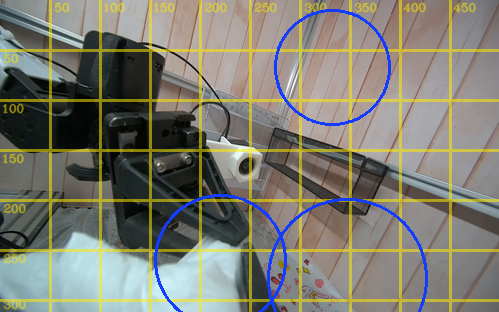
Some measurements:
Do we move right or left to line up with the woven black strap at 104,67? left
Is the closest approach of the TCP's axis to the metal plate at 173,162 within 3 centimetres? no
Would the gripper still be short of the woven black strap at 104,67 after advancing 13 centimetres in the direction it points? no
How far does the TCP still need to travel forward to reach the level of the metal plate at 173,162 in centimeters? approx. 5.3 centimetres
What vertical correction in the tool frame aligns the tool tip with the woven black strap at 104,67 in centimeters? up: 8.3 centimetres
